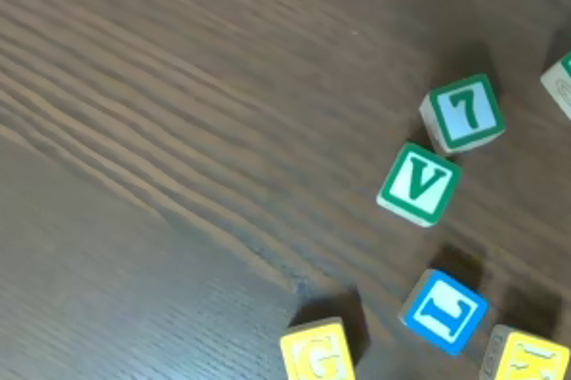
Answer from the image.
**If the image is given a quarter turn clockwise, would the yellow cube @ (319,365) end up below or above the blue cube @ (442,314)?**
above

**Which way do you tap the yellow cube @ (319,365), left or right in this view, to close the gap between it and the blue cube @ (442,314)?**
right

